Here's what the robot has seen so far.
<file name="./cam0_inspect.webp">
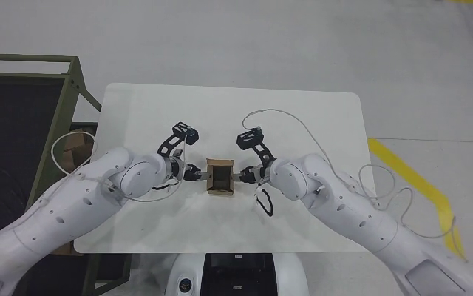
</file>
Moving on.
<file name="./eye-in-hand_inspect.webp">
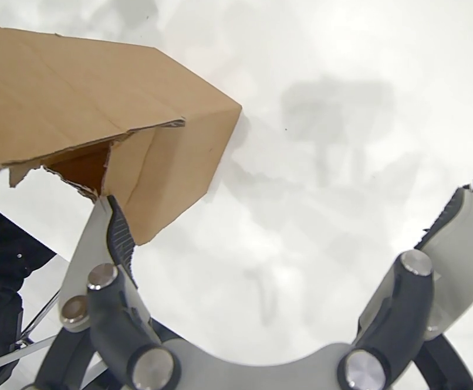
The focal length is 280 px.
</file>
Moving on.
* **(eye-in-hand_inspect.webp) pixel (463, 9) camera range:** 13 cm
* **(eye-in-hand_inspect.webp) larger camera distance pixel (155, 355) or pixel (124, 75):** pixel (124, 75)
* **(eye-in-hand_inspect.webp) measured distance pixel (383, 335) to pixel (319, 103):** 15 cm
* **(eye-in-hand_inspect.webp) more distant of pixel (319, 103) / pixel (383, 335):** pixel (319, 103)
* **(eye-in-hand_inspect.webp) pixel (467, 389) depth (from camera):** 7 cm
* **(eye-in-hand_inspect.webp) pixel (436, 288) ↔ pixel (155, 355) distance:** 8 cm
